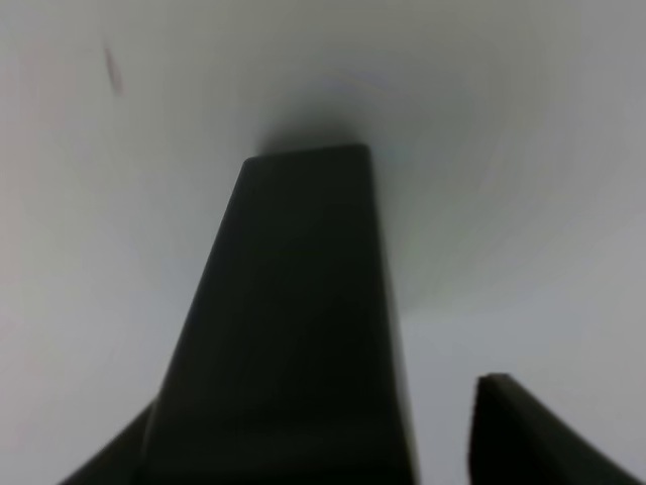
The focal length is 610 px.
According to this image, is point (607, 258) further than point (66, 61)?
Yes

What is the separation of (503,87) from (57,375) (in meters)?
0.176

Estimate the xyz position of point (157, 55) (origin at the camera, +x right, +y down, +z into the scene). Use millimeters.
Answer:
(-44, -49, 159)

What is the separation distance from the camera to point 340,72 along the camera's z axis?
16.1 cm

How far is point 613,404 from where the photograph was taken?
21.8 cm

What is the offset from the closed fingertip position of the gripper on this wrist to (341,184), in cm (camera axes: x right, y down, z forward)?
(0.0, -4.5, 1.9)

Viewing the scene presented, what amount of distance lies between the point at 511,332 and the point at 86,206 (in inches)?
5.51

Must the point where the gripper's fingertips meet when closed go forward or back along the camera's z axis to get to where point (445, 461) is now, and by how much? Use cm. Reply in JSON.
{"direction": "back", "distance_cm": 3.7}

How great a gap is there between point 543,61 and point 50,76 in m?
0.128

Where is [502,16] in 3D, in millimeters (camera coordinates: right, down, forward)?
(43, -57, 152)

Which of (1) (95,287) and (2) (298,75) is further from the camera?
(1) (95,287)

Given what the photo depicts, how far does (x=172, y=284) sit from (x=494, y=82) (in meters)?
0.114

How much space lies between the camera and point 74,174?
0.584 feet

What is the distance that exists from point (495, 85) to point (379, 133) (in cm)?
3.3

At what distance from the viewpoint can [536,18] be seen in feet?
0.500

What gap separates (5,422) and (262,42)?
0.175m

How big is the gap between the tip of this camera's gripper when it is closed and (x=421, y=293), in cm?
7.9

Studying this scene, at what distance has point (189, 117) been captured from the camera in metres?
0.168

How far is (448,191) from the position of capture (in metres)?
0.177

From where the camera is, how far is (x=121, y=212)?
0.604 ft

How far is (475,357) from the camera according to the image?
0.210m

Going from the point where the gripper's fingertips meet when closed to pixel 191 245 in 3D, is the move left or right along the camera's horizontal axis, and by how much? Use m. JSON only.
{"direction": "left", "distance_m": 0.046}

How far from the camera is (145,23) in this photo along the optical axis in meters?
0.155

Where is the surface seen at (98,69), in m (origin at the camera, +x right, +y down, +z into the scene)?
(-0.060, -0.046, 0.162)

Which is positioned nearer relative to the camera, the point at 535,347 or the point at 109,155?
the point at 109,155
